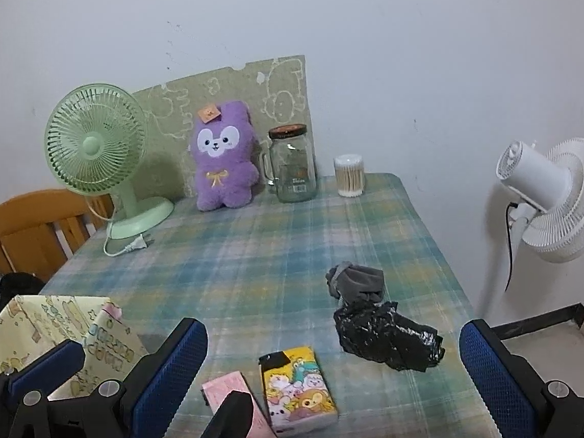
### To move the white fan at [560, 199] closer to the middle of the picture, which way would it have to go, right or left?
Left.

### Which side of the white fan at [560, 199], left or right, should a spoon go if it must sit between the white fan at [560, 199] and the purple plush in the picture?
Left.

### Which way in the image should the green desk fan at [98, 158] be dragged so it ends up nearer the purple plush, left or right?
Right.

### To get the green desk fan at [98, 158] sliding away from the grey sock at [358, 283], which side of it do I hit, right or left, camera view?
Right.

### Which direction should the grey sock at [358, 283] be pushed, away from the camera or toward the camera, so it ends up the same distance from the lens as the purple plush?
Away from the camera.

